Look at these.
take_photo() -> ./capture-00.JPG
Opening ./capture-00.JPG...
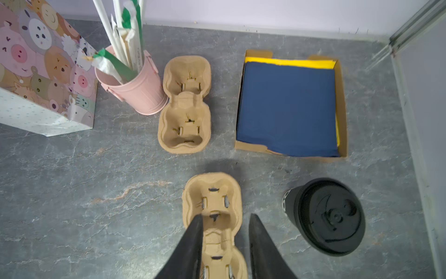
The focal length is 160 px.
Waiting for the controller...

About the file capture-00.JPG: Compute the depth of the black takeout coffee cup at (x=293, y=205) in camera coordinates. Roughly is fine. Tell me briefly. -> That's 0.23 m.
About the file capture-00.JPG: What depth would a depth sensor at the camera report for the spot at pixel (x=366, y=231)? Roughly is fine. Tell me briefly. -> Looks like 0.30 m.
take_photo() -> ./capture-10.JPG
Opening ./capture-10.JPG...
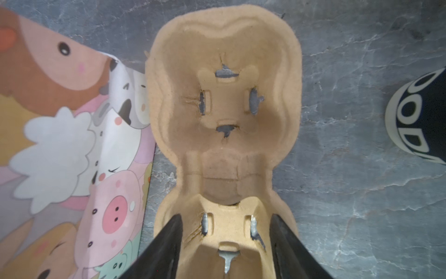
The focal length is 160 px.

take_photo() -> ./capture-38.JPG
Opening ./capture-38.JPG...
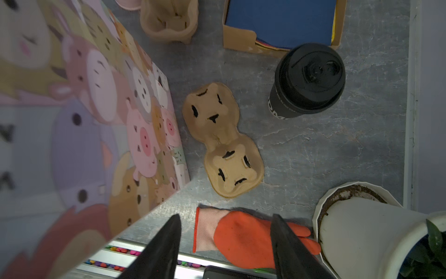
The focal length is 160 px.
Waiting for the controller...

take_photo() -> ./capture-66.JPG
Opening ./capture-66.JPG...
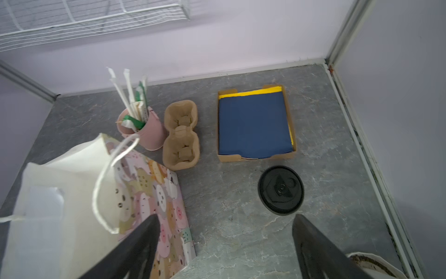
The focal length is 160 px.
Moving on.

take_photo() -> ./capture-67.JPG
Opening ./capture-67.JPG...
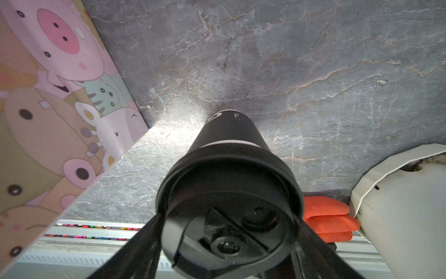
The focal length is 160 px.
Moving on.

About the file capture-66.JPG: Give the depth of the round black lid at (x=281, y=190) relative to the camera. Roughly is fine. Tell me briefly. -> I'd estimate 0.30 m.
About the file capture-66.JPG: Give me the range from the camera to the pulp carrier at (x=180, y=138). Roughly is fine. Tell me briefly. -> The depth is 0.46 m.
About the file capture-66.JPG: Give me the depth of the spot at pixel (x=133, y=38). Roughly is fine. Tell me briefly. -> Looks like 0.51 m.
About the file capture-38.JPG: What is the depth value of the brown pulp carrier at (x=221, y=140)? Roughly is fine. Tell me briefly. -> Approximately 0.28 m.
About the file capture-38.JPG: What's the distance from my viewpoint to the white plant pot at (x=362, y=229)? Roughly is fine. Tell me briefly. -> The depth is 0.21 m.
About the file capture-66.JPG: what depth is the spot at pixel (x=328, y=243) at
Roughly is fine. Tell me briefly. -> Looks like 0.07 m.
